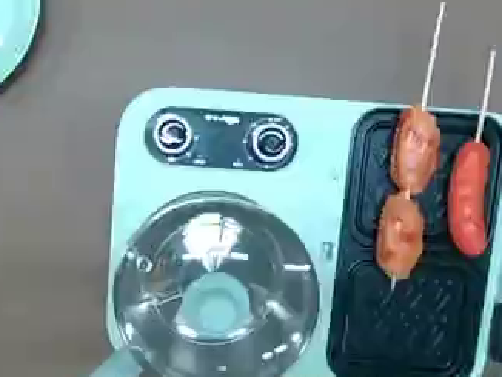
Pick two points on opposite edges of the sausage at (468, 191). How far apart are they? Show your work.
Real size ≈ 9.9 cm
Endpoints: (467, 254), (469, 142)
Size in the image = √((469 - 467)² + (254 - 142)²) = 112 px
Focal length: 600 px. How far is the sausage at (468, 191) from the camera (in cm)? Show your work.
Depth = focal length · real size / size in the image = 600 · 9.9 / 112 = 53.0 cm
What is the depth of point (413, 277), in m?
0.541
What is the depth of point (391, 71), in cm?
57.0
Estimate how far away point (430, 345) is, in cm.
55.0
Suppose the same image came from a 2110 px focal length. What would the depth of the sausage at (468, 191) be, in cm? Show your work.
Depth = focal length · real size / size in the image = 2110 · 9.9 / 112 = 186.5 cm
